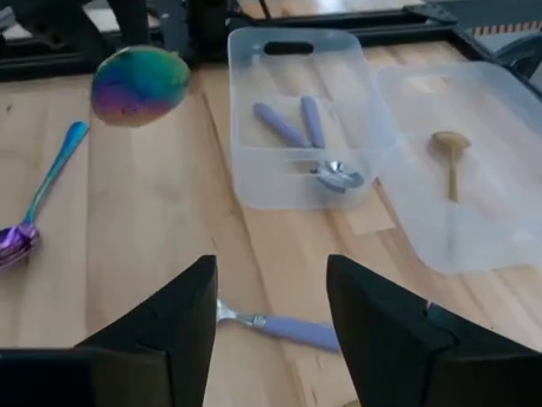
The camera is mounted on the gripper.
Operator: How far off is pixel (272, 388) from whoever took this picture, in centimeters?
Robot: ~26.4 centimeters
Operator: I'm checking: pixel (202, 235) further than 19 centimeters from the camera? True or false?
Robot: true
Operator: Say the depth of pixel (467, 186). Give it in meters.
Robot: ~0.412 meters
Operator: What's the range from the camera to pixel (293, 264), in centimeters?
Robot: ~33.1 centimeters
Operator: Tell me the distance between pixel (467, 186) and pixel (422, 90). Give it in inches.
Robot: ~6.8 inches
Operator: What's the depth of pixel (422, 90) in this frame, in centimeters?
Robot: ~52.3 centimeters
